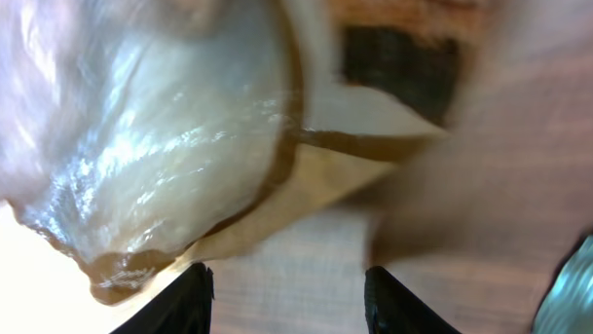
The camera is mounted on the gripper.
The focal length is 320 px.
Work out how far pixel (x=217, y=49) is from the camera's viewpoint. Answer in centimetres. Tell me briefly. Pixel (x=217, y=49) appears at a camera distance of 8.7cm.
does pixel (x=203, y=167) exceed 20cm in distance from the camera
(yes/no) No
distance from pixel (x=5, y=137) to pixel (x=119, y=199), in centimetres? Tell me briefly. Going straight from pixel (x=5, y=137) to pixel (x=119, y=199) covers 4.7cm.
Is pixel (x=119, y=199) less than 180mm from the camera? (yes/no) Yes
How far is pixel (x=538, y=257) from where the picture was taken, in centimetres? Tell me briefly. The camera sees pixel (x=538, y=257) at a depth of 9.3cm.
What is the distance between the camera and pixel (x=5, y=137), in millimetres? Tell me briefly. Pixel (x=5, y=137) is at a depth of 110mm.
